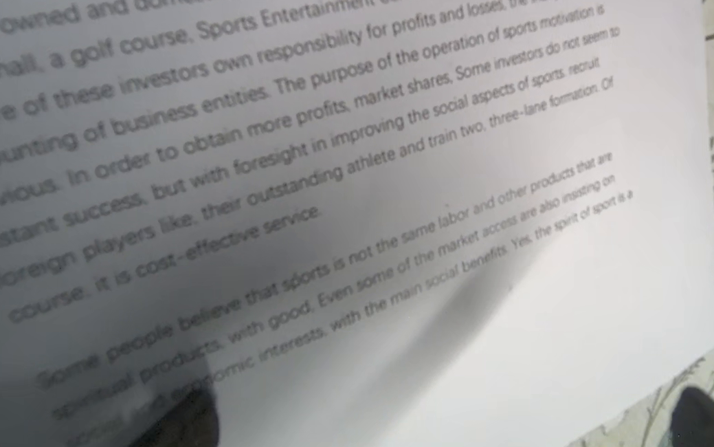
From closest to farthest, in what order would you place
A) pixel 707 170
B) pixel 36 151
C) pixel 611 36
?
pixel 36 151, pixel 611 36, pixel 707 170

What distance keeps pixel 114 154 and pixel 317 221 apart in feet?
0.127

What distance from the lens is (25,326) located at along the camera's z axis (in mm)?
97

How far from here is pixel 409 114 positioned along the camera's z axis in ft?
0.338

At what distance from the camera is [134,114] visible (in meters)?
0.091

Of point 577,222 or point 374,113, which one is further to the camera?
point 577,222

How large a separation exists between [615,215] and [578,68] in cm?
4.3

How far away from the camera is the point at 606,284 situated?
5.17 inches

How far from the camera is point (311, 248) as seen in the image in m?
0.105

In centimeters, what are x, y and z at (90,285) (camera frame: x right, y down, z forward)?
(-4.7, 0.9, 9.7)

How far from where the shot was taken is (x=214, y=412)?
0.108 meters

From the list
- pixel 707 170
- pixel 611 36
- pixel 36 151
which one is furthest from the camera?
pixel 707 170

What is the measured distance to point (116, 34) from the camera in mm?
87

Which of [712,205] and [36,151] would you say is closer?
[36,151]

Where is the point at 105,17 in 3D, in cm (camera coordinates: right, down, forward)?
(-4.3, -3.4, 8.6)

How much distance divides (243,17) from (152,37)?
16 mm

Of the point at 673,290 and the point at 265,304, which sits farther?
the point at 673,290

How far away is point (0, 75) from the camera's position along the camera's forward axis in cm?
8.5

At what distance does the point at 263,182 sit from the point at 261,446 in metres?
0.055

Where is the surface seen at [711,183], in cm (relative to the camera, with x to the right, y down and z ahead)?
(11.6, -1.1, 13.3)

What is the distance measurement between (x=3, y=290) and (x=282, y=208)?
4.7 centimetres

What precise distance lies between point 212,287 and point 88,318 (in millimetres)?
21

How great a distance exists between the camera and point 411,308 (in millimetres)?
116
